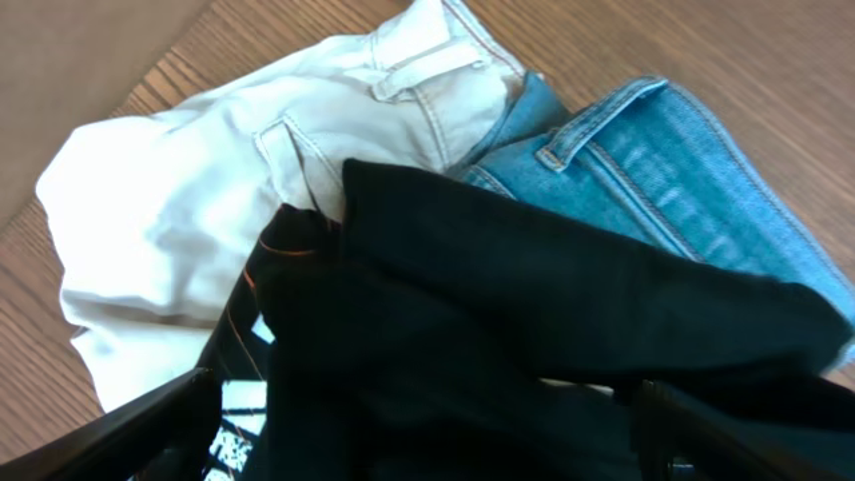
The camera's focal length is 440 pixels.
Find: distance between gripper tips and the cloth at pixel [164, 187].
a) 0.09 meters
b) 0.17 meters
Answer: b)
Do I correct left or right to get aligned with the black fabric at pixel [470, 295]?
a) left
b) right
Answer: b)
